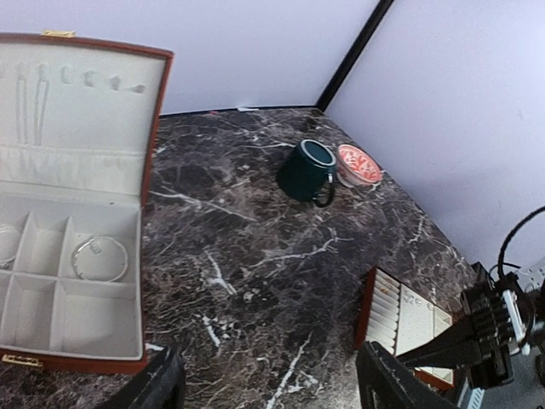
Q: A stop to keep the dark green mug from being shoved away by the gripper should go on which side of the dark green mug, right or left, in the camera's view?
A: right
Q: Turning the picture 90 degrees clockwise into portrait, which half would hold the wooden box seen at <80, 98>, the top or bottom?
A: top
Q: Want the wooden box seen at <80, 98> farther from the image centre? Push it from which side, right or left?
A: right
